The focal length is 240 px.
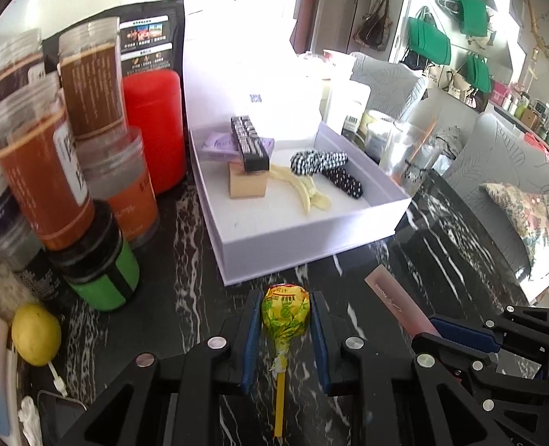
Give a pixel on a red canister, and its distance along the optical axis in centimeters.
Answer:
[154, 128], 23.0 centimeters

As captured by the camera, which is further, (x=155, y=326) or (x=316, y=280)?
(x=316, y=280)

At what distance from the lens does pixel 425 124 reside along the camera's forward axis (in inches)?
75.24

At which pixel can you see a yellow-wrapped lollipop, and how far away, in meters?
(285,313), 0.101 meters

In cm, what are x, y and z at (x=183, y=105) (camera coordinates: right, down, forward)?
(-14.3, -18.5, 32.4)

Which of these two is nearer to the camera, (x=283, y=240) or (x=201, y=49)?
(x=283, y=240)

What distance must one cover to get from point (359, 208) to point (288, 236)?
6.03 inches

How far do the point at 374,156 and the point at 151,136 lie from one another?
0.385 metres

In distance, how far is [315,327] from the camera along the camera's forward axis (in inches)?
3.56

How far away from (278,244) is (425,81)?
0.685 m

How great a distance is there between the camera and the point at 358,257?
0.256m

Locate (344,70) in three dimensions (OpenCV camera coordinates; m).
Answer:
(0.168, -0.382, 0.490)

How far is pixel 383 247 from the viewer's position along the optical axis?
0.888 feet

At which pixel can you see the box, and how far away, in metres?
(304,244), 0.221 metres

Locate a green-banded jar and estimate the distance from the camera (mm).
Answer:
[101, 276], 148 mm

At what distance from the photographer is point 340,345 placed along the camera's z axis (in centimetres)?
7.6

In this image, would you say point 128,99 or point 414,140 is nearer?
point 128,99

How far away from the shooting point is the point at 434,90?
1642 millimetres

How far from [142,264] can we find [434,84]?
251.2 centimetres

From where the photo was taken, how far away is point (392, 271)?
0.245 m

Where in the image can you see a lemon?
(35,334)

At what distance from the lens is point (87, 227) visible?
0.142m
